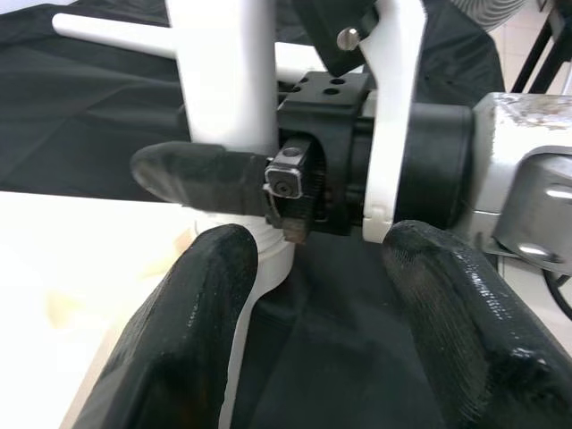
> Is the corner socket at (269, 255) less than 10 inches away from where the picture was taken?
yes
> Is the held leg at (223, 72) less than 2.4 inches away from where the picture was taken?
no
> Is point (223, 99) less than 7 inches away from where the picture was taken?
yes
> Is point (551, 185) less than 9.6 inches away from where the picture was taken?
yes
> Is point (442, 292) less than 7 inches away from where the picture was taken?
yes
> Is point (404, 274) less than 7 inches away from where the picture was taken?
yes
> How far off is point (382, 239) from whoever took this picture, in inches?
4.7
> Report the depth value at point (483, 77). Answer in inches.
15.2
